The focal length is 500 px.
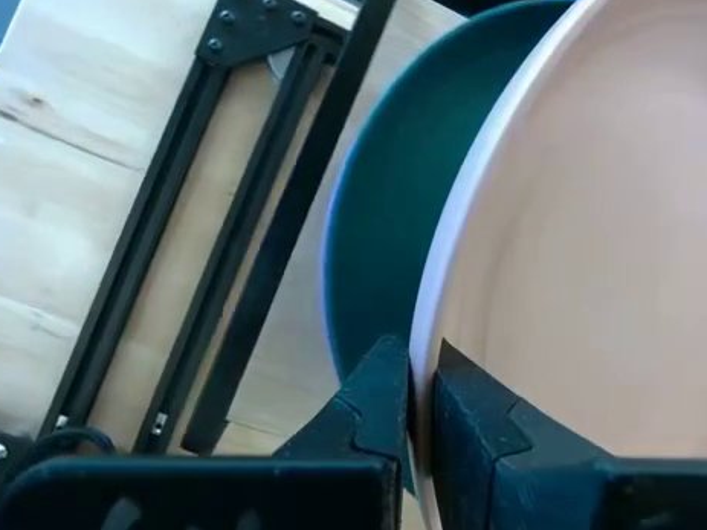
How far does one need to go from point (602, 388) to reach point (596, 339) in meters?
0.017

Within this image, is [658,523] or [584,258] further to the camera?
[584,258]

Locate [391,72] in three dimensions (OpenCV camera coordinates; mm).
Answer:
(16, -80, 207)

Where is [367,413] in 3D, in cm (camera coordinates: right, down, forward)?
(0.2, 2.1, 6.9)

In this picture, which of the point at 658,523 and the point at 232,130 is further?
the point at 232,130

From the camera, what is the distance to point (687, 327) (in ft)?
0.508

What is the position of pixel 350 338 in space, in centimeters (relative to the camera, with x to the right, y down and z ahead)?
(-0.1, 2.3, 15.4)

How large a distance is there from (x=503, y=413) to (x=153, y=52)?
33.7cm

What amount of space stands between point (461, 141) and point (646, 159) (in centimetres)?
5.8

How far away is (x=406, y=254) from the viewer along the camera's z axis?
0.162 m

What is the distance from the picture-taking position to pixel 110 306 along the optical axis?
31.9cm

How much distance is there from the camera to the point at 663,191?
13.8 cm

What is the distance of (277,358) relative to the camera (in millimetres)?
204

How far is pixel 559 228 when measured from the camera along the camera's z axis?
0.126m

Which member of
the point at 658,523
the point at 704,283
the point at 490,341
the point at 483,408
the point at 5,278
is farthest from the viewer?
the point at 5,278

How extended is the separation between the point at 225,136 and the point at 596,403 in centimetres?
27.6

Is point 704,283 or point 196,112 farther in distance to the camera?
point 196,112

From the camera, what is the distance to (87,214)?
12.62 inches

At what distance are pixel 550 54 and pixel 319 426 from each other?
0.074 metres

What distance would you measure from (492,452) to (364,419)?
17mm

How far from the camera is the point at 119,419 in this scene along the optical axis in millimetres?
324

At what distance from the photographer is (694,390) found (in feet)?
0.525

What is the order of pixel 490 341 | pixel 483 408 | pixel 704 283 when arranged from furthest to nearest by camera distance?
pixel 704 283, pixel 490 341, pixel 483 408
